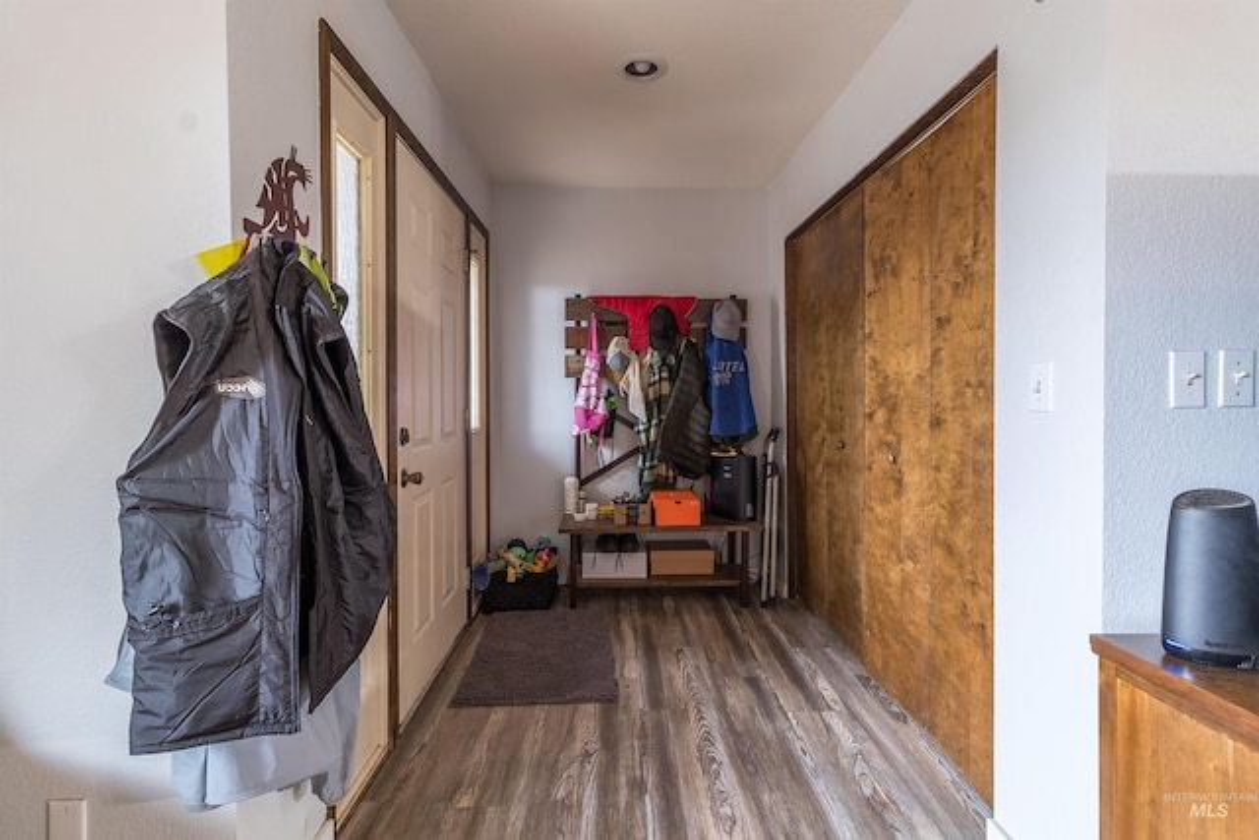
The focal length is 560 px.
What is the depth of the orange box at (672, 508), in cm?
316.6
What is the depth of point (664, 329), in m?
3.338
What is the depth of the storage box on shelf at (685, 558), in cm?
325.4
